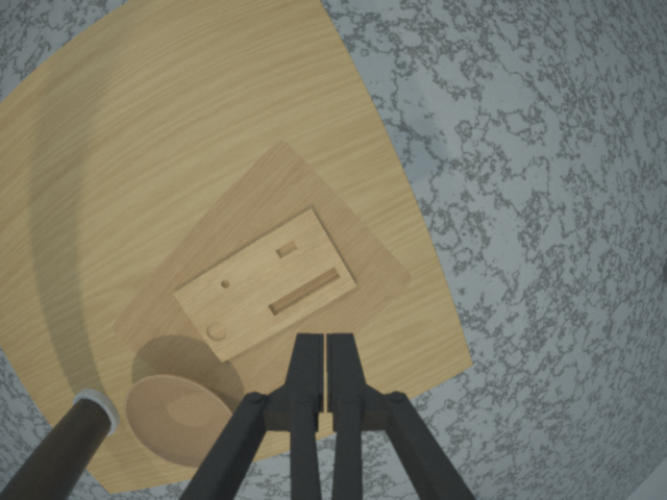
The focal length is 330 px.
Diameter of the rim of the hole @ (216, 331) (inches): 1.1
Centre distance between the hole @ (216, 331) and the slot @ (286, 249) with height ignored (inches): 5.9
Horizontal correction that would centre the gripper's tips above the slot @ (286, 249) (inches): 0.9
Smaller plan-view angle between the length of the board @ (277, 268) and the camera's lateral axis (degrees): 30
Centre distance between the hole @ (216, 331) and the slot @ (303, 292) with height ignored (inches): 5.2
